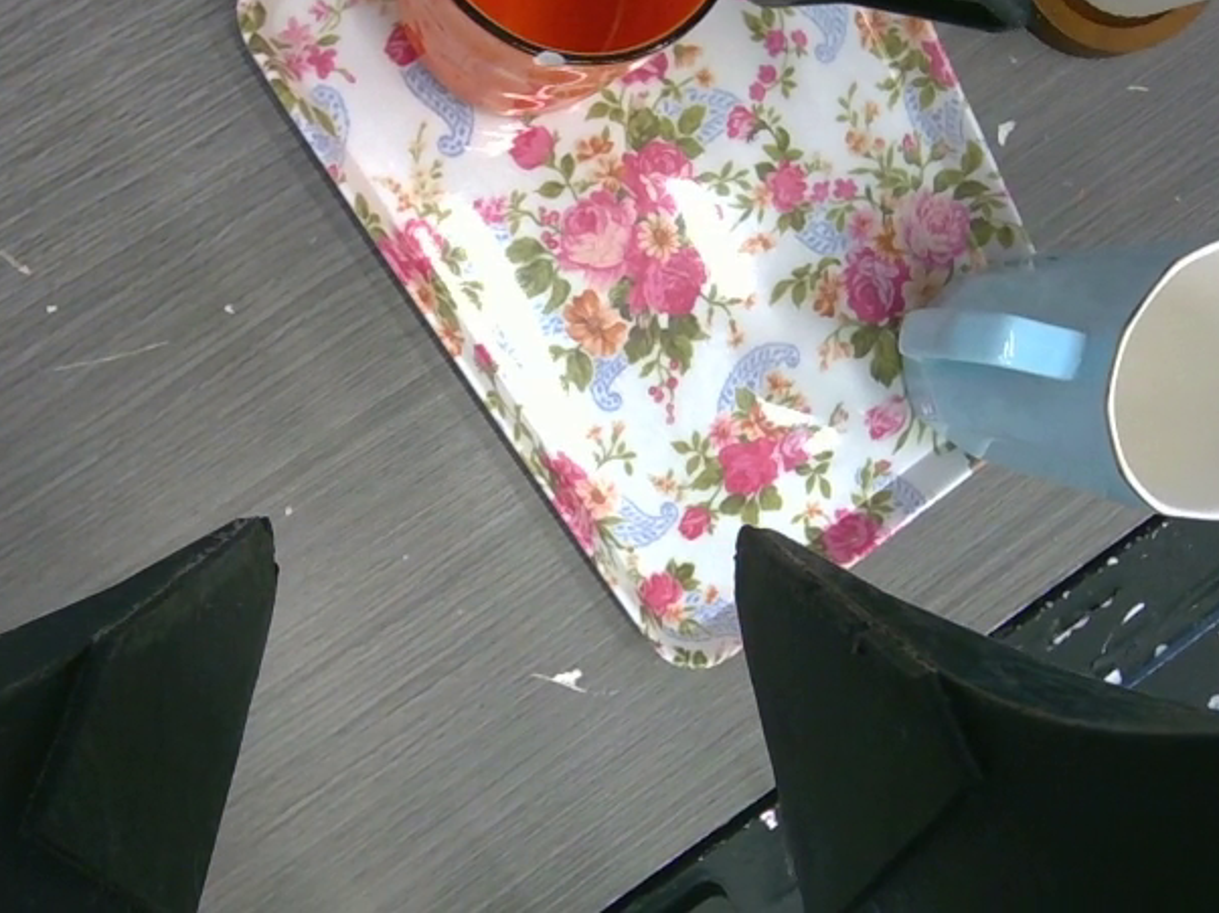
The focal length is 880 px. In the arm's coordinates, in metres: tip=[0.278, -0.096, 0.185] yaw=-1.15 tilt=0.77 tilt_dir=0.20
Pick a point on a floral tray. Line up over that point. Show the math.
Floral tray: pixel (663, 250)
Spot straight below the gripper: (407, 425)
Gap right in the image ≈ 0.093 m
Gap up in the image ≈ 0.064 m
Image right, in the arm's axes = (cos(yaw), sin(yaw)) = (cos(-1.15), sin(-1.15)) = (0.408, -0.913)
Image up, in the arm's axes = (-sin(yaw), cos(yaw)) = (0.913, 0.408)
Move = gap right × image right + gap up × image up = 0.093 × (0.408, -0.913) + 0.064 × (0.913, 0.408) = (0.096, -0.059) m
Target = tip + move = (0.278, -0.096) + (0.096, -0.059) = (0.374, -0.155) m
Distance to move = √(0.096² + (-0.059)²) = 0.113 m
Lined up before moving (within 0.02 m)? 0.113 ≥ 0.02, so no
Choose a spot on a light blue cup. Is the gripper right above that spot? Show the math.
Light blue cup: pixel (1163, 357)
Spot straight below the gripper: (407, 425)
Gap right in the image ≈ 0.233 m
Gap up in the image ≈ 0.027 m
Image right, in the arm's axes = (cos(yaw), sin(yaw)) = (cos(-1.15), sin(-1.15)) = (0.408, -0.913)
Image up, in the arm's axes = (-sin(yaw), cos(yaw)) = (0.913, 0.408)
Move = gap right × image right + gap up × image up = 0.233 × (0.408, -0.913) + 0.027 × (0.913, 0.408) = (0.120, -0.202) m
Target = tip + move = (0.278, -0.096) + (0.120, -0.202) = (0.398, -0.298) m
Distance to move = √(0.120² + (-0.202)²) = 0.235 m
Lined up (within 0.02 m)? 0.235 ≥ 0.02, so no
